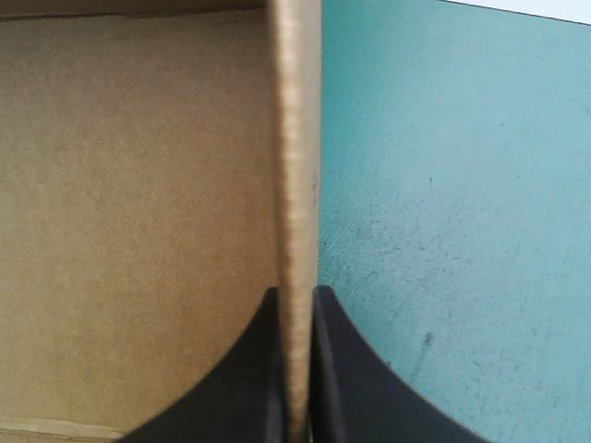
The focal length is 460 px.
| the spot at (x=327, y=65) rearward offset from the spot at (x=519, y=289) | 12.7 centimetres |
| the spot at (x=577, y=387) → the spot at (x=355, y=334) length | 34.7 centimetres |
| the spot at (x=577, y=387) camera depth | 34.9 centimetres |
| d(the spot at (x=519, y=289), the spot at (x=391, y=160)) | 16.1 centimetres |
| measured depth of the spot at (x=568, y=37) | 47.1 centimetres |
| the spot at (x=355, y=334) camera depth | 9.2 centimetres |
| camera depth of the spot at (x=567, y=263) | 38.5 centimetres |
